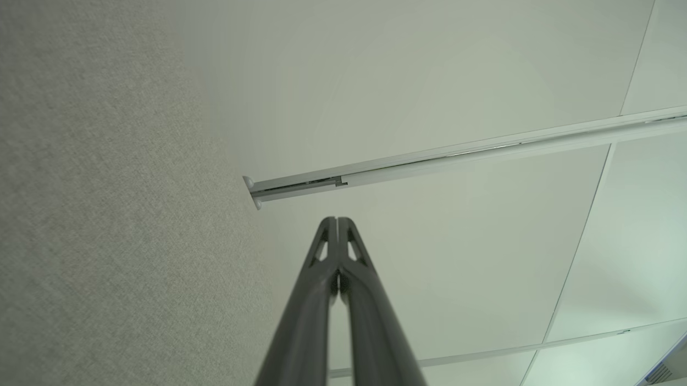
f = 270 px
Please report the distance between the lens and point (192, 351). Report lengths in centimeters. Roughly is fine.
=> ~21 centimeters
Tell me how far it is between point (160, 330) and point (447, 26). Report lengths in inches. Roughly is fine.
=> ~29 inches
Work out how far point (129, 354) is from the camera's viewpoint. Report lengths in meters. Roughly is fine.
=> ~0.16 meters
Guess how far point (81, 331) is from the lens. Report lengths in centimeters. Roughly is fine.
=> ~14 centimeters
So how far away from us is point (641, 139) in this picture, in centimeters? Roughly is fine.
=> ~75 centimeters
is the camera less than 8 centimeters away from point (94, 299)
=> No
